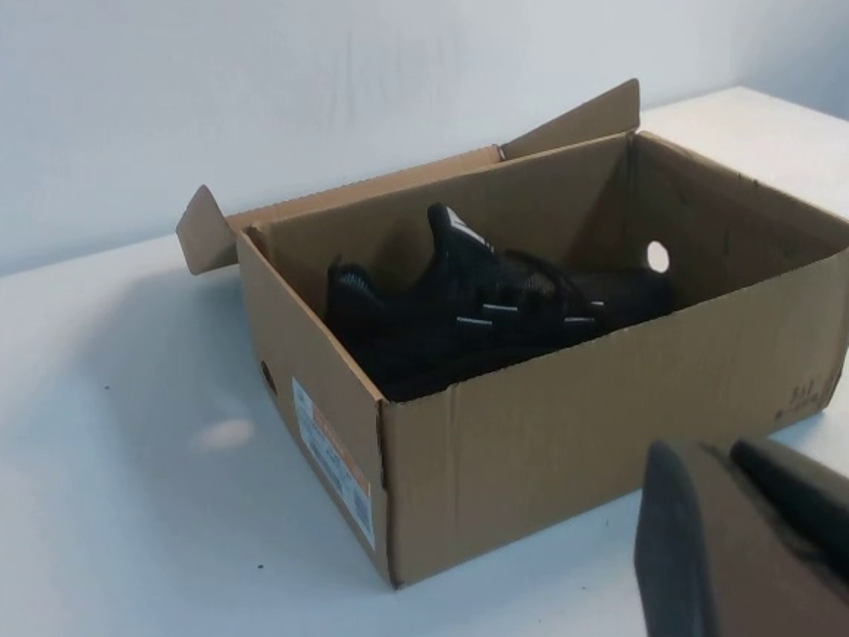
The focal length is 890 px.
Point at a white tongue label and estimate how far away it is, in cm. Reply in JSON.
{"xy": [456, 220], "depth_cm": 57.0}
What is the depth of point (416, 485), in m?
0.433
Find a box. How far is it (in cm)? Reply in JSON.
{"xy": [448, 474], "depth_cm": 43.9}
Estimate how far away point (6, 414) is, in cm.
63.0
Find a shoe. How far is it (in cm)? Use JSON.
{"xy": [485, 311], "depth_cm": 56.8}
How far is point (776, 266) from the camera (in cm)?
56.3
